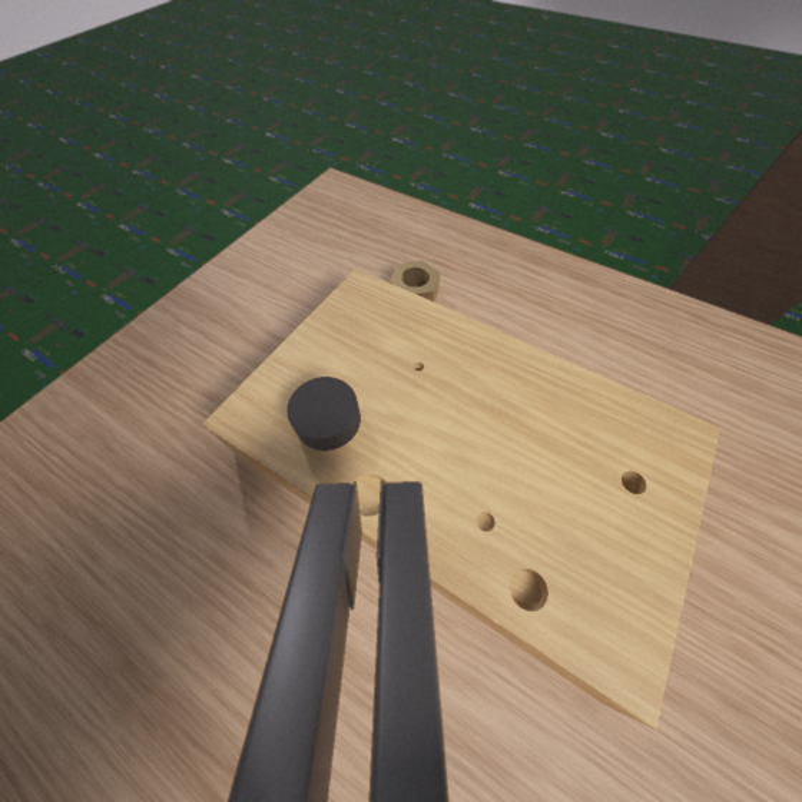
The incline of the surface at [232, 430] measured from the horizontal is 0°.
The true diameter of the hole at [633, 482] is 1 centimetre.
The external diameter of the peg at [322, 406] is 3 centimetres.
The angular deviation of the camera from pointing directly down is 30°.
